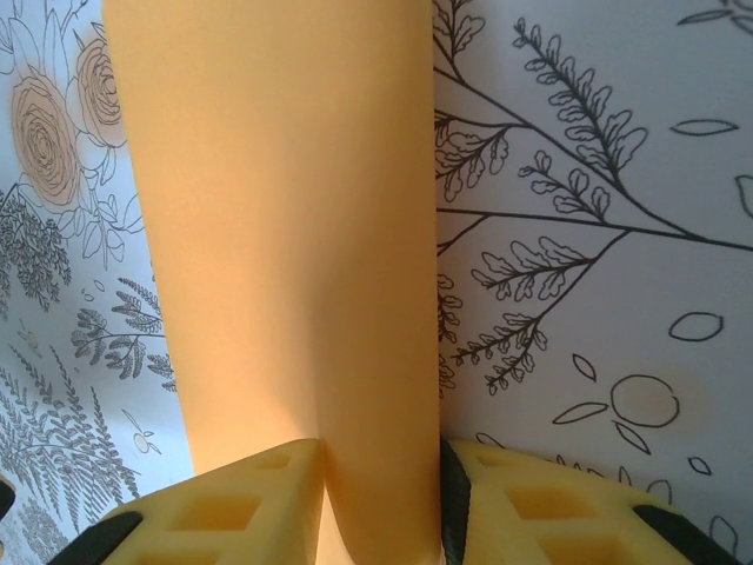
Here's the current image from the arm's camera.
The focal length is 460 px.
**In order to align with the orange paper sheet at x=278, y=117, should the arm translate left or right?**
Left

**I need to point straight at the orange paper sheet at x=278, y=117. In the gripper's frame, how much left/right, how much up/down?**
19 mm to the left / 64 mm up

